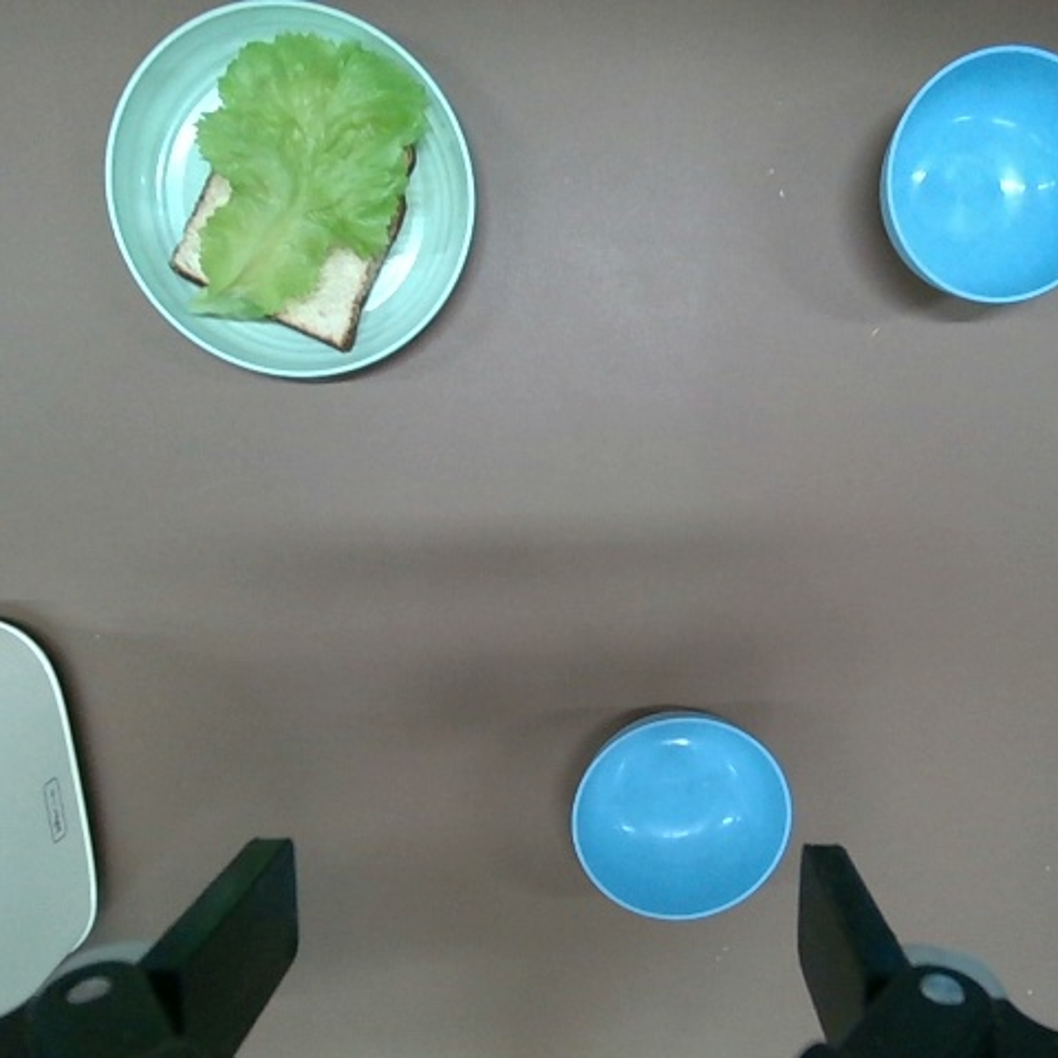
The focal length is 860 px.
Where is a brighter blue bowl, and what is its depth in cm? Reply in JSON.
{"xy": [1001, 173], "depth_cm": 51.0}
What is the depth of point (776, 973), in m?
0.60
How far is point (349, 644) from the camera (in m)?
0.54
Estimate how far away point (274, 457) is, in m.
0.52
